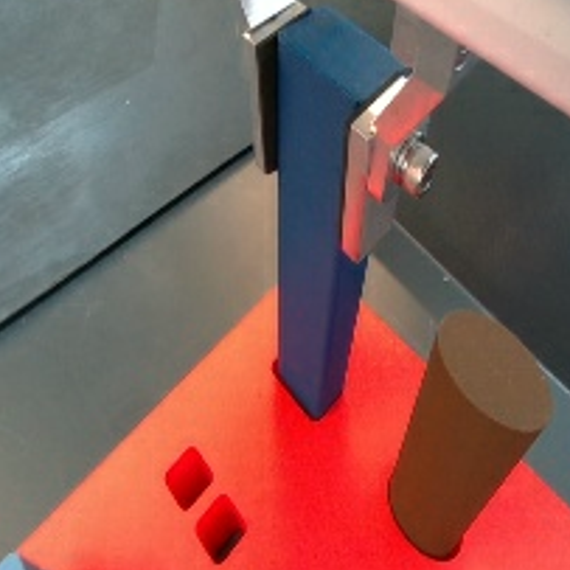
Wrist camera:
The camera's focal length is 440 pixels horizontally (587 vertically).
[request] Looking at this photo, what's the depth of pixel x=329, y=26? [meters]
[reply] 0.128
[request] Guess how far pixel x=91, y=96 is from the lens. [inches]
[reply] 13.4
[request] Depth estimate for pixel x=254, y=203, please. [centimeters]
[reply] 36.6
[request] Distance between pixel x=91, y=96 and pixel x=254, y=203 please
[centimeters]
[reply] 13.9
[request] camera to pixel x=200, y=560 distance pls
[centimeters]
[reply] 19.7
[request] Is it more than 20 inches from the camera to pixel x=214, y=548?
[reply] No
